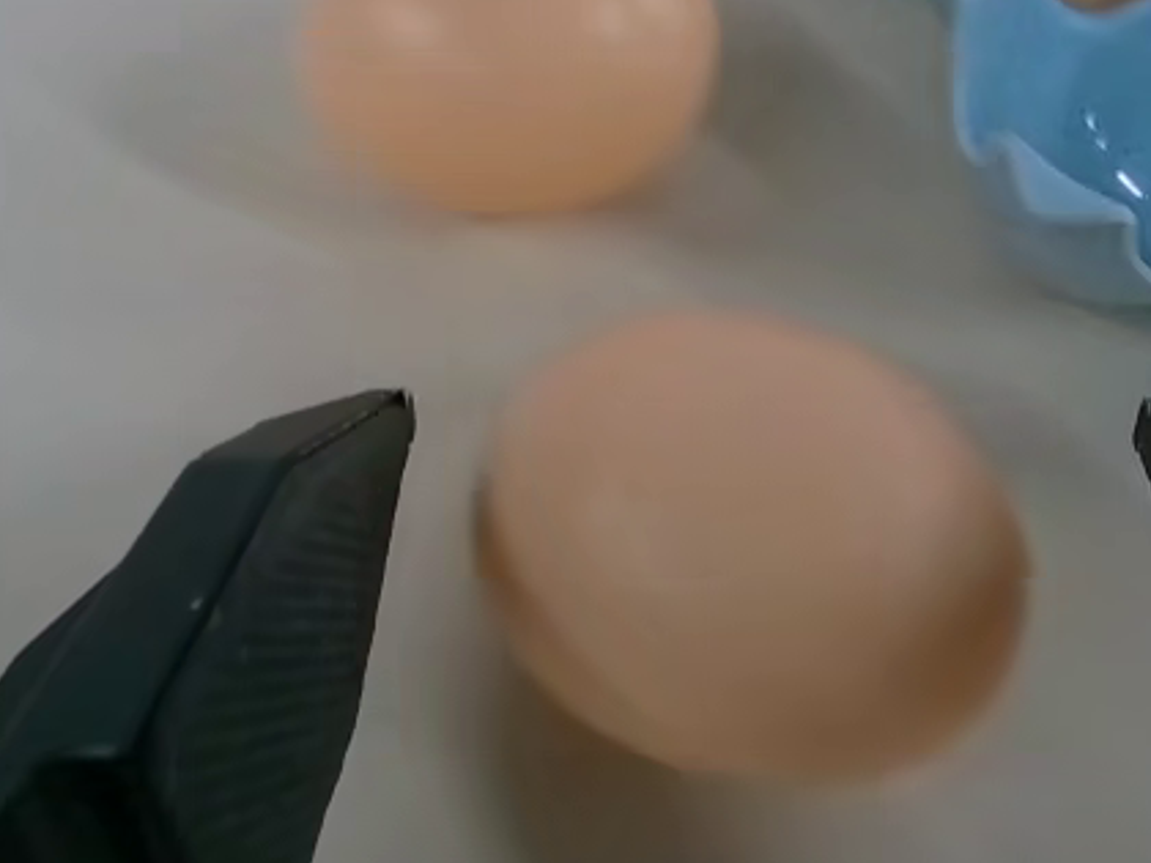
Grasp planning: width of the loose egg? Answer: approximately 0.046 meters
